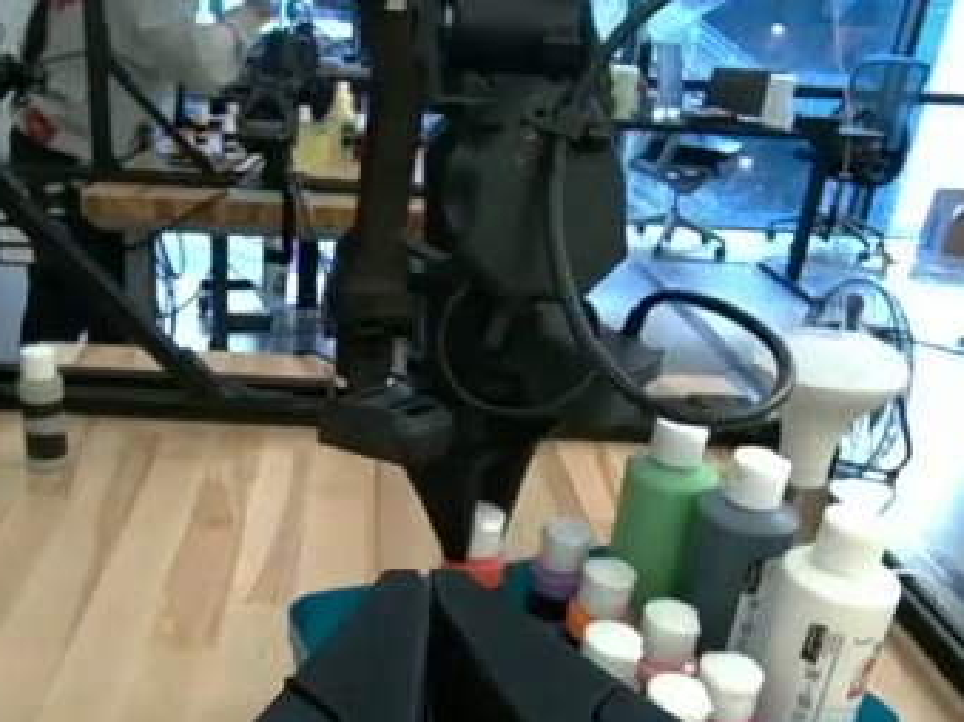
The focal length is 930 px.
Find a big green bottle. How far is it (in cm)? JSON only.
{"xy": [666, 478], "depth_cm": 48.2}
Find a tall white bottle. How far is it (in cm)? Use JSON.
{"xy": [837, 592], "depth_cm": 39.3}
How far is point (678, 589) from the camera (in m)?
0.494
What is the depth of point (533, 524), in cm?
70.9
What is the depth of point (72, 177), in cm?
176.2
